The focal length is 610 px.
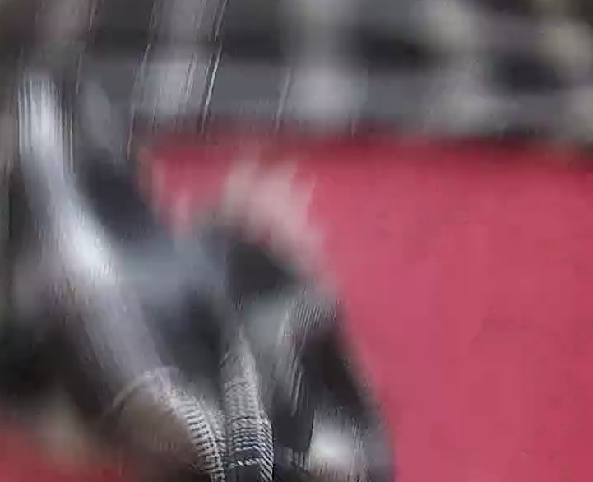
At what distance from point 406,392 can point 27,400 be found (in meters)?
0.140

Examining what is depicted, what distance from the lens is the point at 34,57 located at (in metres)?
0.290

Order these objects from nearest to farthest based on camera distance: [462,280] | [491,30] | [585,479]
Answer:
[585,479]
[462,280]
[491,30]

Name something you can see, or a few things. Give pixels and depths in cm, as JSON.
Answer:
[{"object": "red blanket", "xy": [573, 313], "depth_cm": 22.9}]

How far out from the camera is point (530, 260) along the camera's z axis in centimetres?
24.0

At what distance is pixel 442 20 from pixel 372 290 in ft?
0.531

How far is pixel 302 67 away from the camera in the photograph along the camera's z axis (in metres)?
0.282

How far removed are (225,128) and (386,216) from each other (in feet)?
0.263

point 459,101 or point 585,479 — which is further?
point 459,101

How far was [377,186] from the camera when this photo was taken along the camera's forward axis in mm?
255

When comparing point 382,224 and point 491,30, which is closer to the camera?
point 382,224

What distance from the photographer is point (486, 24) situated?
303 millimetres

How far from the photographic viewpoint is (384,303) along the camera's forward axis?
0.752 ft

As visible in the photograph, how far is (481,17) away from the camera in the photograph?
0.305 m

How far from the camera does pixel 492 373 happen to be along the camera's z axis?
0.217 meters

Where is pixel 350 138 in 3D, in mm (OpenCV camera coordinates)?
(24, -46, 267)

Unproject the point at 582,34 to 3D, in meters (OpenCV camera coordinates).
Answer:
(0.162, -0.121, 0.305)

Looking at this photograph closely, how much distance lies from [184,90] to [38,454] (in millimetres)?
171
